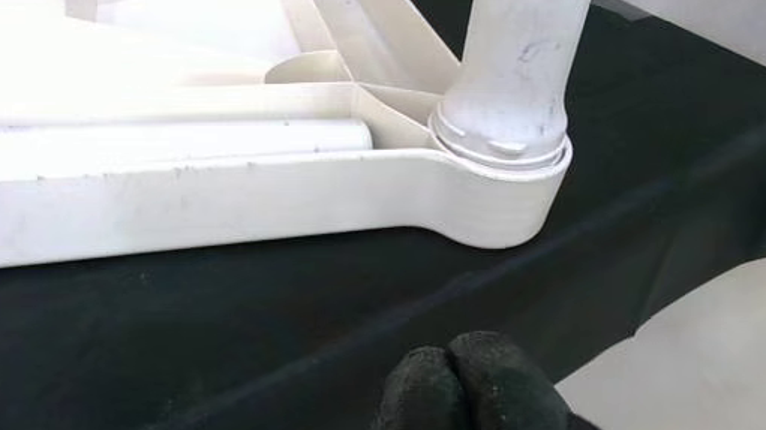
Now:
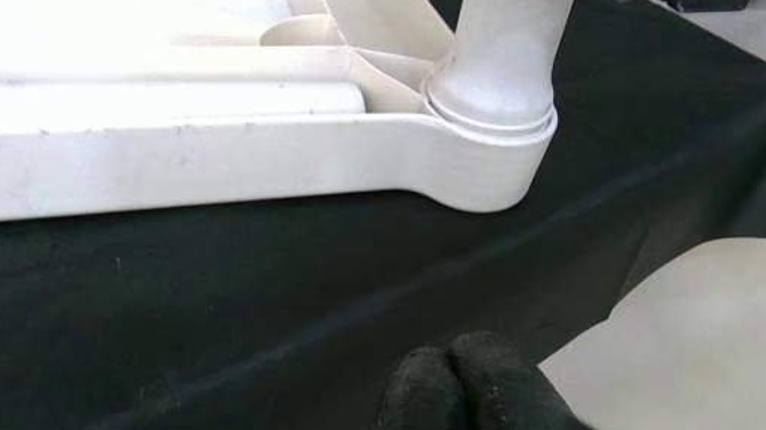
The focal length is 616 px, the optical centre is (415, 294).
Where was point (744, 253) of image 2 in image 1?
out of view
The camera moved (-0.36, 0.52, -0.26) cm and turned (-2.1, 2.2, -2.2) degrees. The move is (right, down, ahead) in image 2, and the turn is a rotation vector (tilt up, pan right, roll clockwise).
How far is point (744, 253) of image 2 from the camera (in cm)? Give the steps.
In image 1: out of view, so can't triangulate
Depth by eye ≈ 54.0 cm
